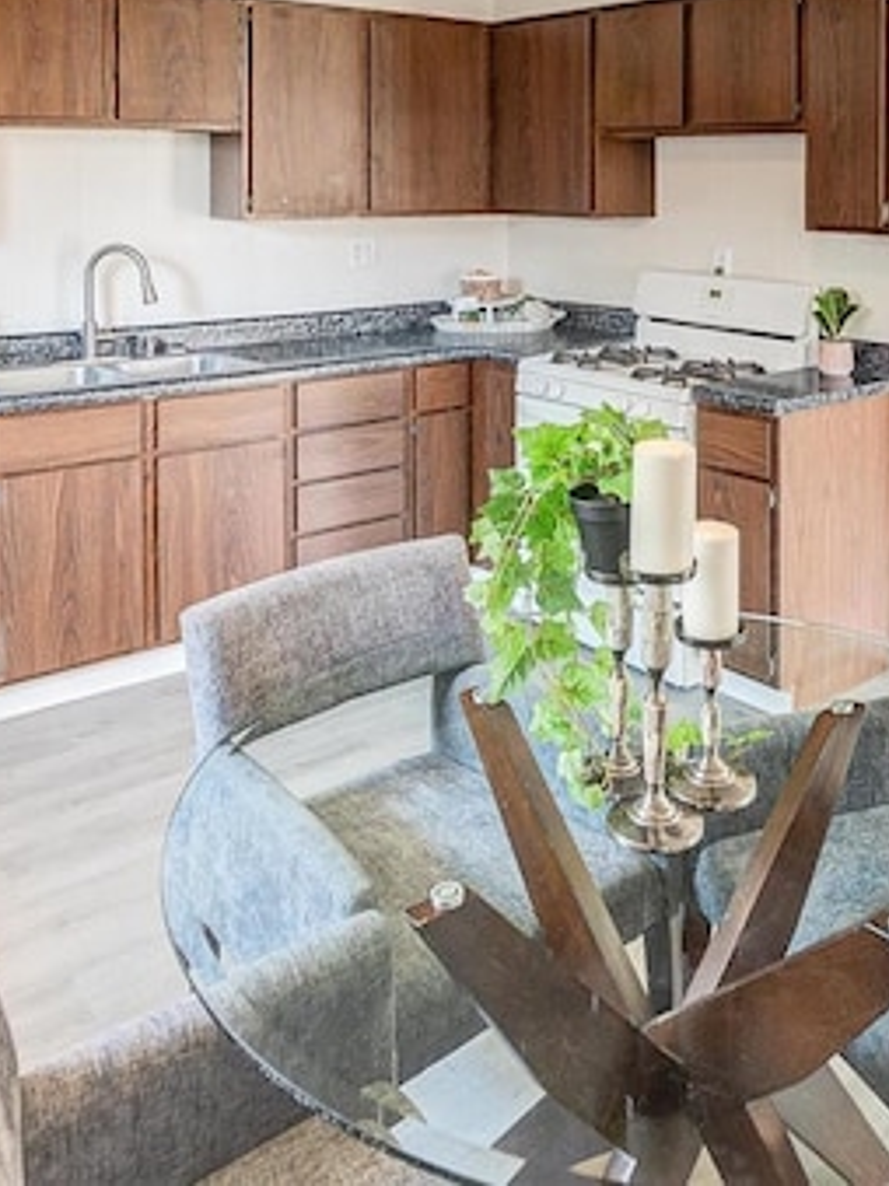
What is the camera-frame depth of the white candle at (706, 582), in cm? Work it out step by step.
Opposite edges: (710, 519), (710, 645)
Real size across the line of sight ≈ 15.7 cm
Apparent size = 645 − 519 = 126 px
Focal length ≈ 1370 px
Distance = focal length × real size / apparent size = 1370 × 15.7 / 126 = 170.7 cm
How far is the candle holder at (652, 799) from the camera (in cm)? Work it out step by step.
Opposite edges: (639, 580), (669, 855)
Real size across the line of sight ≈ 36.3 cm
Apparent size = √((669 − 639)² + (855 − 580)²) = 277 px
Distance = focal length × real size / apparent size = 1370 × 36.3 / 277 = 179.5 cm
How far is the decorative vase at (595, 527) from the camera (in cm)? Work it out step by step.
Opposite edges: (595, 483), (609, 584)
Real size across the line of sight ≈ 12.5 cm
Apparent size = √((609 − 595)² + (584 − 483)²) = 102 px
Distance = focal length × real size / apparent size = 1370 × 12.5 / 102 = 167.9 cm
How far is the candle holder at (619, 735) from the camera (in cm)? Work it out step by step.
Opposite edges: (614, 575), (613, 796)
Real size across the line of sight ≈ 29.9 cm
Apparent size = √((614 − 613)² + (796 − 575)²) = 221 px
Distance = focal length × real size / apparent size = 1370 × 29.9 / 221 = 185.4 cm
